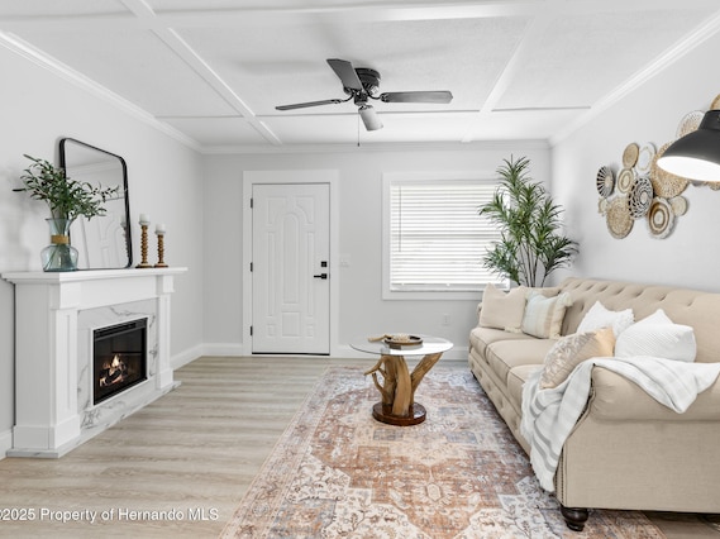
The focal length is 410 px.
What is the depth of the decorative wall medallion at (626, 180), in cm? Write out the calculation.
Endpoints: (628, 168), (623, 193)
Actual span: about 19.8 cm
Span in the image = sqrt((628 - 623)^2 + (193 - 168)^2) = 25 px
Distance = focal length * actual span / span in the image = 410 * 19.8 / 25 = 324.7 cm
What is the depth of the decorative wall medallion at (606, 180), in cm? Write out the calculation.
Endpoints: (605, 165), (605, 198)
Actual span: about 27.1 cm
Span in the image = 198 - 165 = 33 px
Distance = focal length * actual span / span in the image = 410 * 27.1 / 33 = 336.7 cm
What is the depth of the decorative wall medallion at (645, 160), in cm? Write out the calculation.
Endpoints: (649, 142), (641, 175)
Actual span: about 23.9 cm
Span in the image = sqrt((649 - 641)^2 + (175 - 142)^2) = 34 px
Distance = focal length * actual span / span in the image = 410 * 23.9 / 34 = 288.2 cm
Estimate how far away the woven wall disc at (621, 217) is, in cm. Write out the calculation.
Endpoints: (612, 199), (625, 237)
Actual span: about 31.7 cm
Span in the image = sqrt((625 - 612)^2 + (237 - 199)^2) = 40 px
Distance = focal length * actual span / span in the image = 410 * 31.7 / 40 = 324.9 cm
